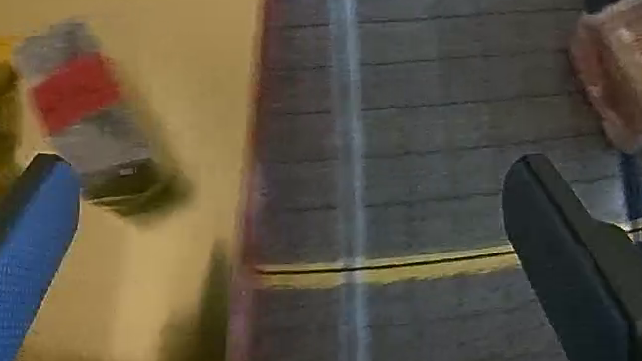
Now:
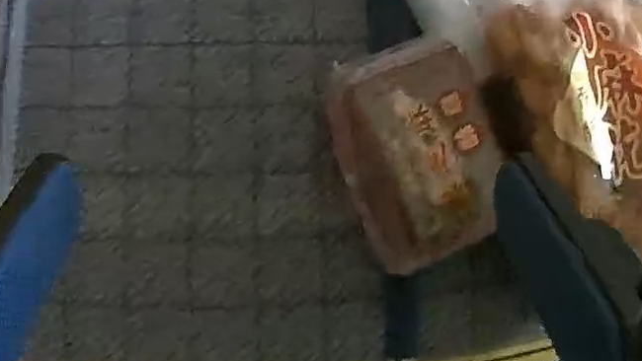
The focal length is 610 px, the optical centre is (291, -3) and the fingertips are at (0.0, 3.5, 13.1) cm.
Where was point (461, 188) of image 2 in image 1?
out of view
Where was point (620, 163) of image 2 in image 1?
out of view
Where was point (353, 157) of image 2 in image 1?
[598, 73]
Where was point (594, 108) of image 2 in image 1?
out of view
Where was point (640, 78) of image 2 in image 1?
out of view
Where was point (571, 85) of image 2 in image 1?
out of view
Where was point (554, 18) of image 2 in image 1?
out of view
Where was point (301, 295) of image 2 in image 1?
[569, 178]
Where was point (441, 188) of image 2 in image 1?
out of view
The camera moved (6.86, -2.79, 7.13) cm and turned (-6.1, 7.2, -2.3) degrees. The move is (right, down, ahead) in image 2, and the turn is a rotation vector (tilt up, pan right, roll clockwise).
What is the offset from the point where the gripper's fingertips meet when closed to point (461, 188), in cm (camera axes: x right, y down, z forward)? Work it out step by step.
Match in image 1: out of view, so can't triangulate
Depth by eye ≈ 12.9 cm
Right of the camera ≈ 3.8 cm
Down from the camera ≈ 4.3 cm
From the fingertips = (right, down, depth) − fingertips = (3.8, 4.3, 12.9) − (0.0, 3.5, 13.1) = (3.8, 0.8, -0.2) cm
Between the fingers? maybe
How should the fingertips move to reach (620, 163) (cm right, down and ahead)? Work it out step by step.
Match in image 1: out of view, so can't triangulate
Depth by eye ≈ 12.0 cm
Right of the camera ≈ 7.5 cm
Down from the camera ≈ 3.8 cm
From the fingertips = (right, down, depth) − fingertips = (7.5, 3.8, 12.0) − (0.0, 3.5, 13.1) = (7.5, 0.3, -1.1) cm
Between the fingers? no
